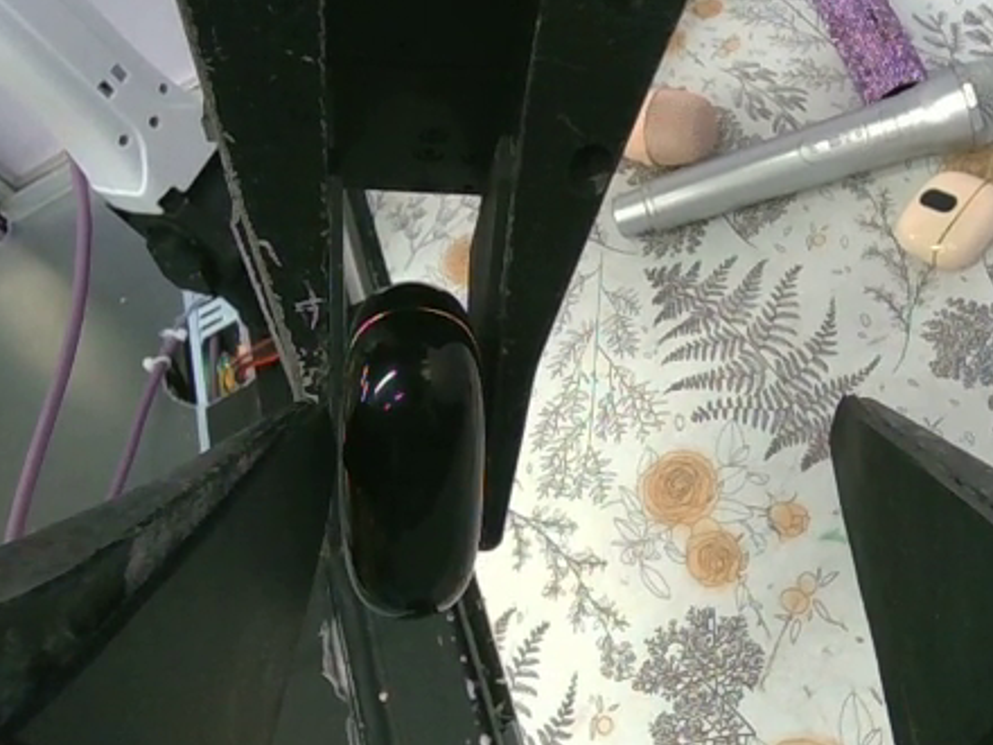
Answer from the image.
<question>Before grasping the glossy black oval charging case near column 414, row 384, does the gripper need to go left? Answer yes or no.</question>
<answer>Yes</answer>
